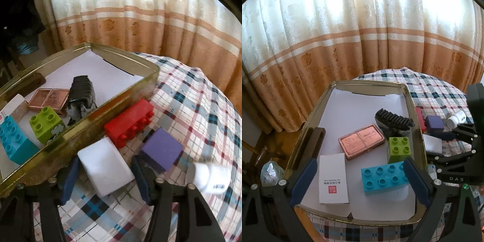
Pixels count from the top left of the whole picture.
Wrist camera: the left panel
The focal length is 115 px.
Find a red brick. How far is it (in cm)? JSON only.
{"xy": [129, 123], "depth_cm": 11.6}
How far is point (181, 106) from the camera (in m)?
0.160
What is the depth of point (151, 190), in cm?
6.5
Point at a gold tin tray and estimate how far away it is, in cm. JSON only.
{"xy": [114, 104], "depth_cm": 11.1}
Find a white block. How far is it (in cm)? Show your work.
Location: (105, 167)
Edge pixels: (87, 175), (122, 157)
Apparent size = √((122 - 87)² + (175 - 157)²) = 39 px
True size ≈ 3.7 cm
Distance from the camera = focal length × true size / apparent size = 115 × 3.7 / 39 = 10.9 cm
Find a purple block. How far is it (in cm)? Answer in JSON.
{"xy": [162, 148], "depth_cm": 10.8}
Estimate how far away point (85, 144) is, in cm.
11.8
